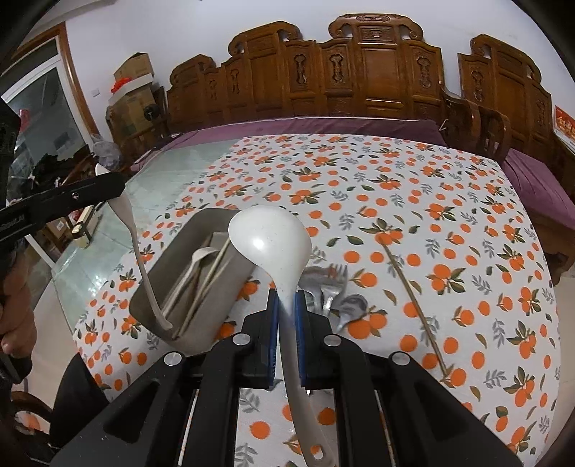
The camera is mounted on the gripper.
Q1. quick check: the white ladle @ (270, 240) or the tray @ (187, 259) closer to cam?
A1. white ladle

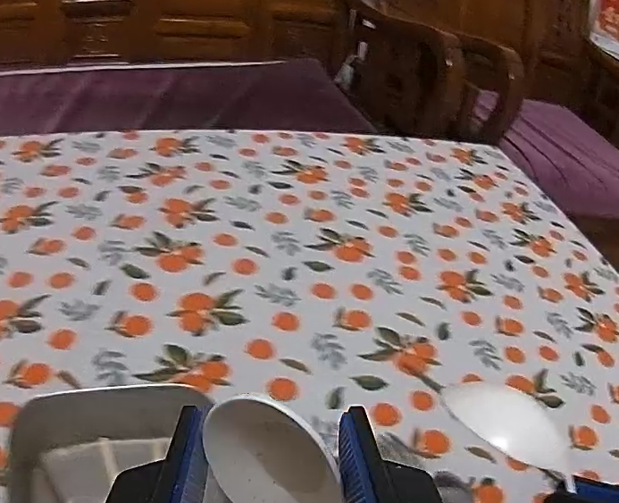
Q2. quick check: the spoon @ (272, 470) or the tray @ (98, 421) closer to cam?
A2. spoon

